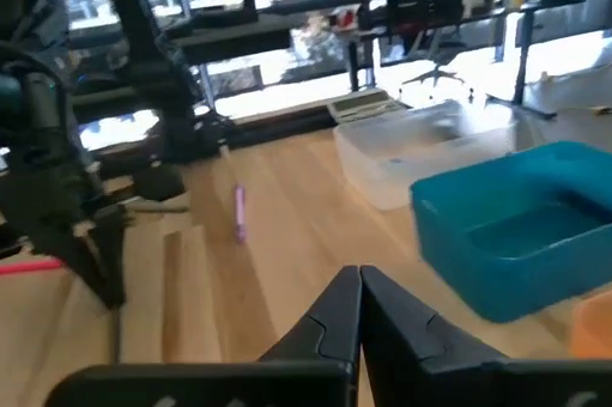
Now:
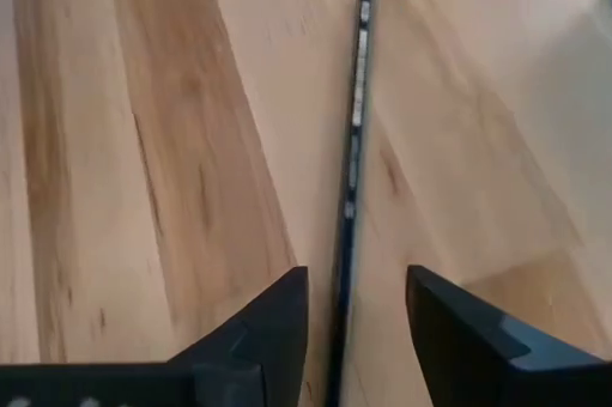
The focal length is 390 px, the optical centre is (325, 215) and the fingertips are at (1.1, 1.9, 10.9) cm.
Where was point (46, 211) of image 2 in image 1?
[170, 350]
